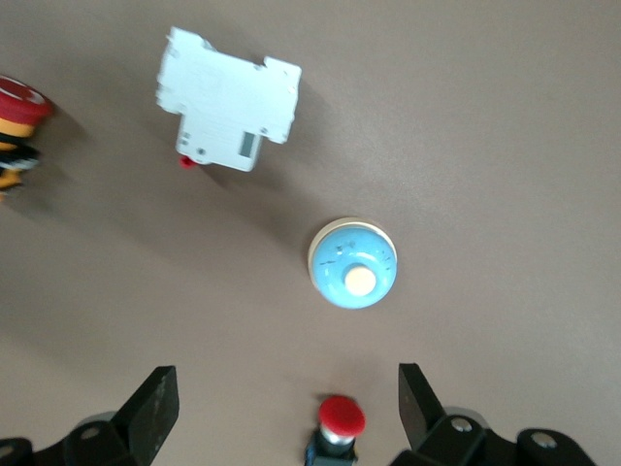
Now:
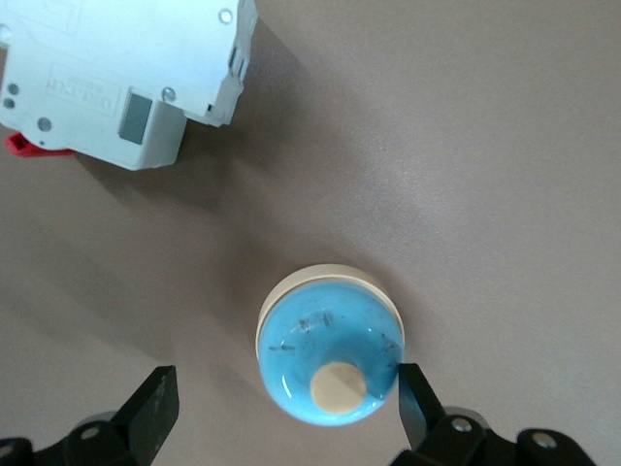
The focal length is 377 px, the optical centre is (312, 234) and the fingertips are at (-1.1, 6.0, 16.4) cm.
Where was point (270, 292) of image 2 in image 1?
[316, 235]
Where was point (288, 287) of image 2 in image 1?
[328, 231]
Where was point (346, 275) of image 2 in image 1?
[361, 222]
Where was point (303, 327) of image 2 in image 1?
[339, 250]
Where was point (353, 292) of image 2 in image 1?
[365, 231]
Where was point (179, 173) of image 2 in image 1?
[259, 169]
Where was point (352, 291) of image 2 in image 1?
[364, 230]
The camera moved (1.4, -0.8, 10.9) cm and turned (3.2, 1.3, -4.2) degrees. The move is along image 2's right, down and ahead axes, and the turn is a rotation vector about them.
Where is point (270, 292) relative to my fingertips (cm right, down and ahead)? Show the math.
Same point in image 1: (316, 235)
Lens distortion: small
With the camera's turn undone = (316, 235) rotated by (-3.2, -1.3, 4.2) degrees = (307, 256)
Disparity in x = 307 - 270 = 37 px
Pixels from centre = 307 - 312 = -5 px
Depth = (focal length * move right - pixels from centre * move ahead) / disparity = (377 * 1.4 - (-5) * 10.9) / 37 = (527.8 - (-54.5)) / 37 = 582.3 / 37 = 15.7 cm
Right of the camera = (x - centre x) * depth / focal length = (270 - 312) * 15.7 / 377 = -1.7 cm
Down from the camera = (y - centre y) * depth / focal length = (292 - 234) * 15.7 / 377 = 2.4 cm
From the fingertips = (right, down, depth) - fingertips = (-1.7, 2.4, 15.7) - (-1.1, 6.0, 16.4) = (-0.6, -3.6, -0.7) cm
Is that point where the fingertips would close? no
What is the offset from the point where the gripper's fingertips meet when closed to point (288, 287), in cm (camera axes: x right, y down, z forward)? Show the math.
Same point in image 1: (328, 231)
Lens distortion: small
With the camera's turn undone = (328, 231) rotated by (-3.2, -1.3, 4.2) degrees = (319, 253)
Disparity in y = 253 - 287 = -34 px
Pixels from centre = 253 - 234 = 19 px
Depth = (focal length * move down - pixels from centre * move ahead) / disparity = (377 * (-0.8) - 19 * 10.9) / (-34) = (-301.6 - 207.1) / (-34) = -508.7 / (-34) = 15.0 cm
Right of the camera = (x - centre x) * depth / focal length = (288 - 312) * 15.0 / 377 = -1.0 cm
Down from the camera = (y - centre y) * depth / focal length = (287 - 234) * 15.0 / 377 = 2.1 cm
From the fingertips = (right, down, depth) - fingertips = (-1.0, 2.1, 15.0) - (-1.1, 6.0, 16.4) = (0.1, -3.9, -1.4) cm
Is that point where the fingertips would close? no
